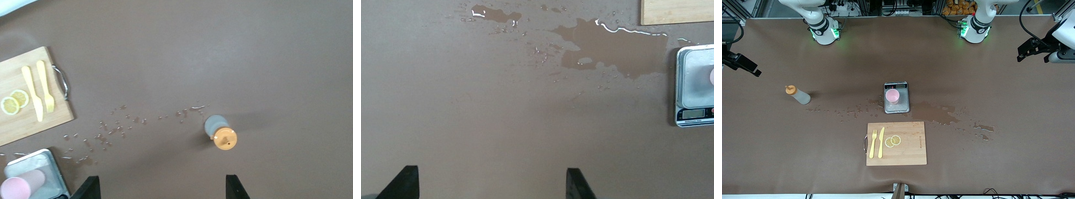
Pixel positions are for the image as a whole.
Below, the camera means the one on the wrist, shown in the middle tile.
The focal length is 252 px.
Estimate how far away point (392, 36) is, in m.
0.62
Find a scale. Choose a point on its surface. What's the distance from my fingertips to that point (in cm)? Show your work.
Where the fingertips would meet: pixel (492, 182), depth ≈ 16.4 cm
Scale: pixel (690, 81), depth ≈ 59.8 cm
Ahead = object depth - fingertip depth = 59.8 - 16.4 = 43.4 cm
Right of the fingertips ≈ 44.8 cm
Down from the fingertips ≈ -7.6 cm
Distance = √(ahead² + right² + down²) = √(43.4² + 44.8² + (-7.6)²) = 62.8 cm
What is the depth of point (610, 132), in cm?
66.4
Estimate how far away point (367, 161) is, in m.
0.69
